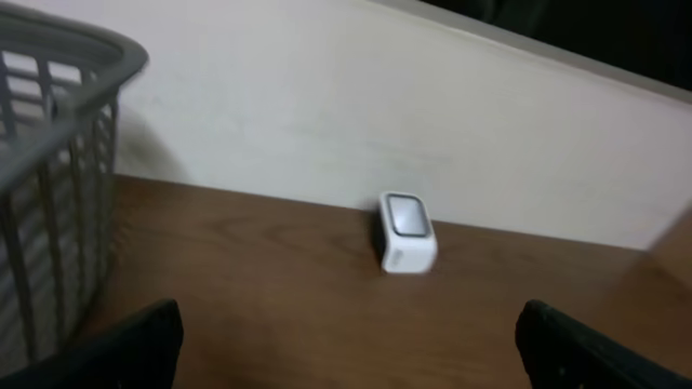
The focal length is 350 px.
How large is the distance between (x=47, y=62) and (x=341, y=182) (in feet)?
1.442

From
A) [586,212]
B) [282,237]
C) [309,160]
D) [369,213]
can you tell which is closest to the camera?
[282,237]

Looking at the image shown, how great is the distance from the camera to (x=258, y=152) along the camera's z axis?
23.61 inches

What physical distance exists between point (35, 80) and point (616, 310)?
0.962 m

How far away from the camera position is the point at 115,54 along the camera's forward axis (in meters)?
0.316

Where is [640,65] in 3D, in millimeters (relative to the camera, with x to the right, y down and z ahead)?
(592, -264, 705)

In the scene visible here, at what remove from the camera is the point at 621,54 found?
68.5cm

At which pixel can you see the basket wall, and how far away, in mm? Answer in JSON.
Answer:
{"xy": [54, 216], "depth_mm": 252}

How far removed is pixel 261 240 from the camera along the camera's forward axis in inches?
21.68

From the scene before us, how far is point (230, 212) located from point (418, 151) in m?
0.349

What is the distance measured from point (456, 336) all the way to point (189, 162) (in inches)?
19.91

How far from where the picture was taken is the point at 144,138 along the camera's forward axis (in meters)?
0.554

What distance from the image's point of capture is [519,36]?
0.620 metres

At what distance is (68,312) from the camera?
316 mm

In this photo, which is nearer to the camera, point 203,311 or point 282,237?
point 203,311

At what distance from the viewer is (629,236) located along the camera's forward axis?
89.9 centimetres

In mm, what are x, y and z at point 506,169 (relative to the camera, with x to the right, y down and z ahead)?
(317, -52, 706)

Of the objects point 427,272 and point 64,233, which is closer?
point 64,233
